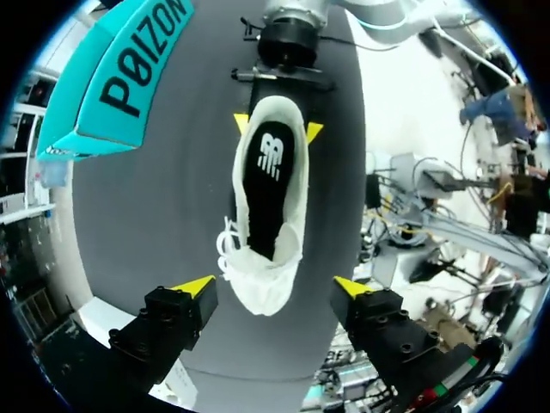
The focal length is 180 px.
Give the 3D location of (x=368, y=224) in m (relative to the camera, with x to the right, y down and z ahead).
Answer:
(0.532, 0.075, 0.946)

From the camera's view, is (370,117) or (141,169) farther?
(370,117)

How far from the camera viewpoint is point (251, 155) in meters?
0.229

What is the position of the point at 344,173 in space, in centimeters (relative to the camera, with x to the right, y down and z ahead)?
(11.2, -6.1, 27.6)

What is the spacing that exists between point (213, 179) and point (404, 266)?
1.013 m

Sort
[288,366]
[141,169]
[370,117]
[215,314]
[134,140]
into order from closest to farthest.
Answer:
[134,140] < [141,169] < [215,314] < [288,366] < [370,117]

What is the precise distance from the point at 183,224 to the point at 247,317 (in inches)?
8.32

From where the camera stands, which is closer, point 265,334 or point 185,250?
point 185,250

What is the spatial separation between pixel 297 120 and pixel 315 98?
0.444 ft

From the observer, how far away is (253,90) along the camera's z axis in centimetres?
22.1

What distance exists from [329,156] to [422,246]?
1036 millimetres

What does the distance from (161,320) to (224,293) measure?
26.4cm

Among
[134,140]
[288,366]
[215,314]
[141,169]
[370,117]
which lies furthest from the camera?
[370,117]

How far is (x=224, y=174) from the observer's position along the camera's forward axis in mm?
269

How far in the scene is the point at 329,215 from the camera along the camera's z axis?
0.284m

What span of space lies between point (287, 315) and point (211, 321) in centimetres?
15.5

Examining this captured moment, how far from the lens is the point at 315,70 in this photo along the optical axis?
0.188 m

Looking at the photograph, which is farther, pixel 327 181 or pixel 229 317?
pixel 229 317

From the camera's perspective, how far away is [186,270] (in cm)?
28.8

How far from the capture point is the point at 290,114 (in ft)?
0.556

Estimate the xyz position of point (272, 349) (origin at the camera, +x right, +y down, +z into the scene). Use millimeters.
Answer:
(-6, 312, 323)

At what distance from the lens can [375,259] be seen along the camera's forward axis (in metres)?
0.965

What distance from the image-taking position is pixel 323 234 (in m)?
0.288
